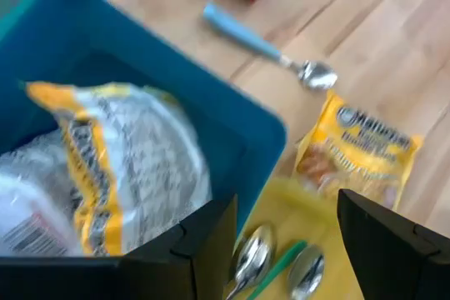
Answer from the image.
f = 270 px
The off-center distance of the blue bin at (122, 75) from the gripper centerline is 13.6 centimeters left.
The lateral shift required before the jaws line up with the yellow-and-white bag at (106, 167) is 9.5 centimeters left.
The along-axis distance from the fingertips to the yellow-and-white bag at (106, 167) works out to 3.4 centimeters.
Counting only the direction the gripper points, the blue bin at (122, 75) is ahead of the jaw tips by 14.7 centimeters.
